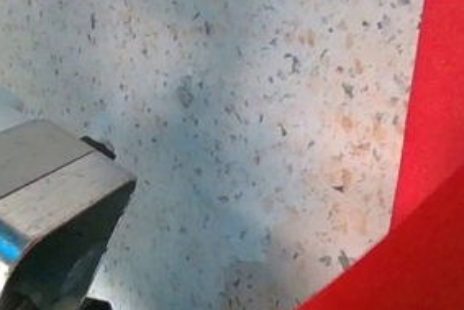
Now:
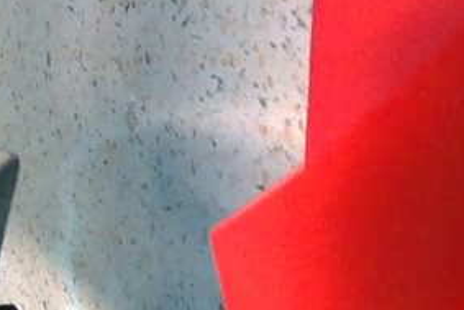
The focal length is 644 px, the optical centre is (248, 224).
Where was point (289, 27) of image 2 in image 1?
[387, 5]
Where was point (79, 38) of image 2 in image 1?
[128, 0]
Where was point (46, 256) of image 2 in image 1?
hidden
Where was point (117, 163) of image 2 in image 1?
[167, 142]
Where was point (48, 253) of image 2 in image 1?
hidden
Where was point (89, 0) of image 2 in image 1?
out of view
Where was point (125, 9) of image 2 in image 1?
out of view
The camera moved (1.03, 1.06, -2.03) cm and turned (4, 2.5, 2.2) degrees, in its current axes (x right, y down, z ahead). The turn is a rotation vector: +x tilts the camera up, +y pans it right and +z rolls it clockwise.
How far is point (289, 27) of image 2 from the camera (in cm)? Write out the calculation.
Same point in image 1: (387, 5)
Lens distortion: small
Without the rotation = (387, 5) rotated by (-4, -2.5, -2.2) degrees = (348, 51)
Disparity in x = 348 − 289 = 59 px
Pixels from centre = 348 − 248 = 100 px
Depth = (focal length × move right − pixels from centre × move ahead) ÷ disparity = (644 × 1.03 − 100 × (-2.03)) ÷ 59 = (663.32 − (-203)) ÷ 59 = 866.32 ÷ 59 = 14.7 cm
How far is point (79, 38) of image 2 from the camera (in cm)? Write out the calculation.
Same point in image 1: (128, 0)
Lens distortion: small
Without the rotation = (128, 0) rotated by (-4, -2.5, -2.2) degrees = (94, 53)
Disparity in x = 94 − 79 = 15 px
Pixels from centre = 94 − 248 = -154 px
Depth = (focal length × move right − pixels from centre × move ahead) ÷ disparity = (644 × 1.03 − (-154) × (-2.03)) ÷ 15 = (663.32 − 312.62) ÷ 15 = 350.7 ÷ 15 = 23.4 cm
